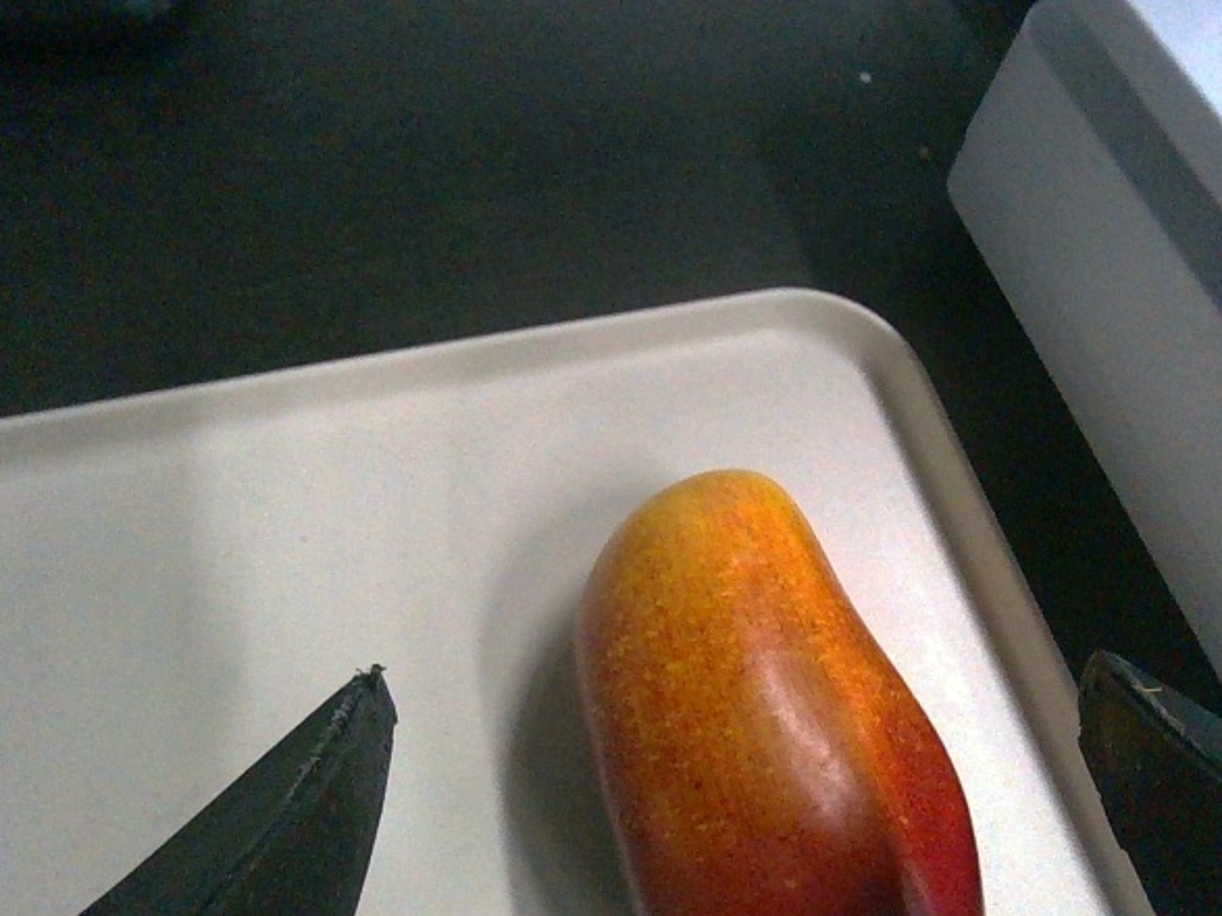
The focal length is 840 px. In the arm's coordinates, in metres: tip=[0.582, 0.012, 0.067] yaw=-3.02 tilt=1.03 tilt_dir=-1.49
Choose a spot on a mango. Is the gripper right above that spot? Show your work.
Mango: at (775, 752)
Spot straight below the gripper: (709, 759)
Error right in the picture: about 0.010 m
Error up in the picture: about 0.001 m
Picture right, in the arm's axes = (cos(yaw), sin(yaw)) = (cos(-3.02), sin(-3.02)) = (-0.993, -0.121)
Picture up, in the arm's axes = (-sin(yaw), cos(yaw)) = (0.121, -0.993)
Move = error right * picture right + error up * picture up = 0.010 * (-0.993, -0.121) + 0.001 * (0.121, -0.993) = (-0.010, -0.002) m
Goal = tip + move = (0.582, 0.012) + (-0.010, -0.002) = (0.572, 0.010) m
Length of the move = sqrt((-0.010)^2 + (-0.002)^2) = 0.010 m
Lined up (within 0.02 m)? 0.010 < 0.02, so yes
